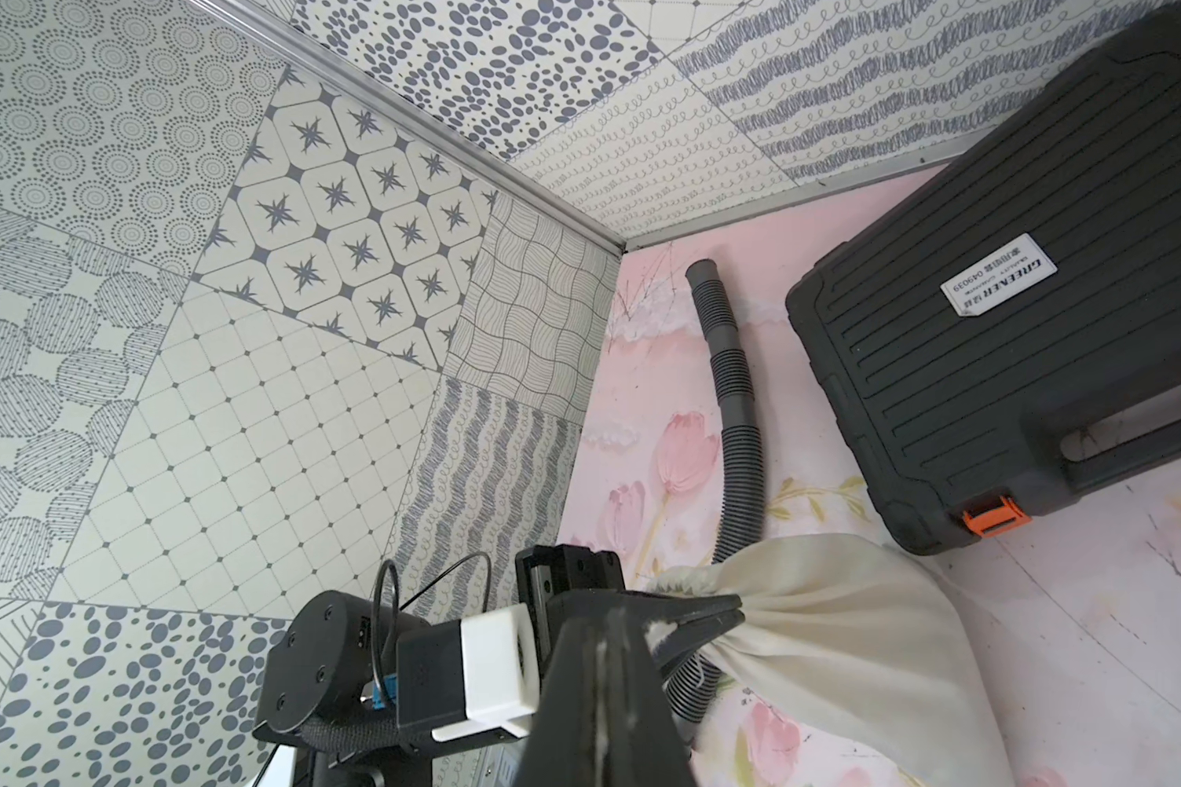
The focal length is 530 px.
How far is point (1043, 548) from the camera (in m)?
0.415
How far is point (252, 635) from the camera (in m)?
0.676
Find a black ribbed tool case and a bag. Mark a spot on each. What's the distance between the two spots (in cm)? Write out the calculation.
Black ribbed tool case: at (1123, 252), depth ~ 37.5 cm
Bag: at (846, 645), depth ~ 33.9 cm
Offset across the image ~ 32.3 cm
Depth offset = 37.5 - 33.9 = 3.6 cm
Straight-line distance = sqrt(offset across the image**2 + depth offset**2) = sqrt(32.3**2 + 3.6**2) = 32.5 cm
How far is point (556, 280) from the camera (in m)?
0.986
